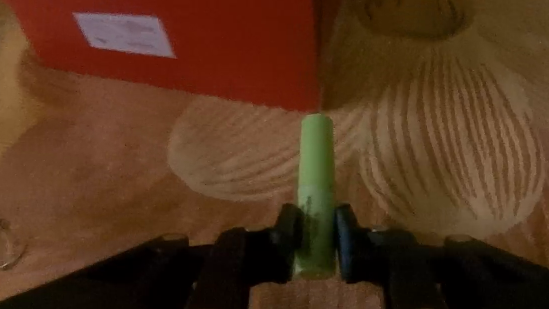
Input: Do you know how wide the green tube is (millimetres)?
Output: ~13 mm
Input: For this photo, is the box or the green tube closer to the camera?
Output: the green tube
